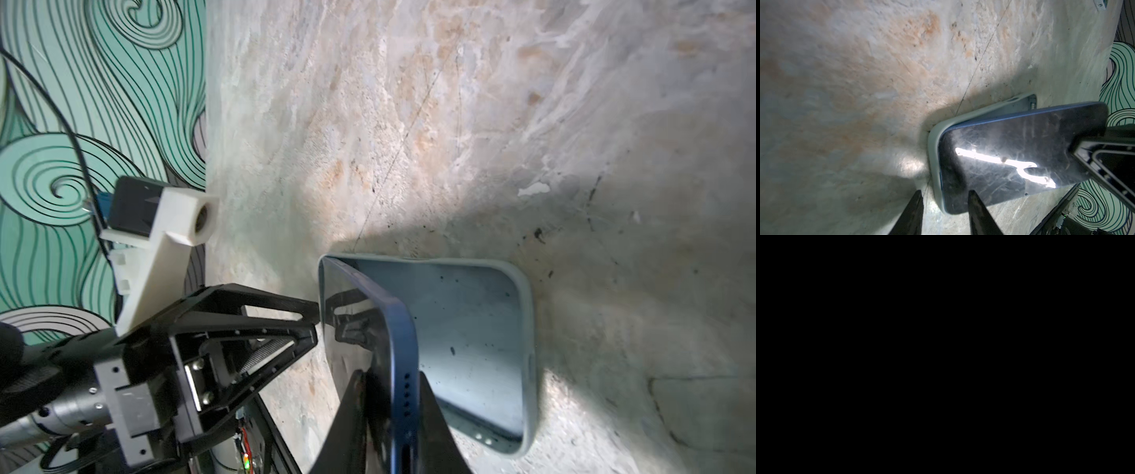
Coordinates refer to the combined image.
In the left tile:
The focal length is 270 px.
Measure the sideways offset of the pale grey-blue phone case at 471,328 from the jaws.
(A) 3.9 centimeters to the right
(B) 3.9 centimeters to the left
A
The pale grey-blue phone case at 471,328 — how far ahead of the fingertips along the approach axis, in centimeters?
2.9 centimeters.
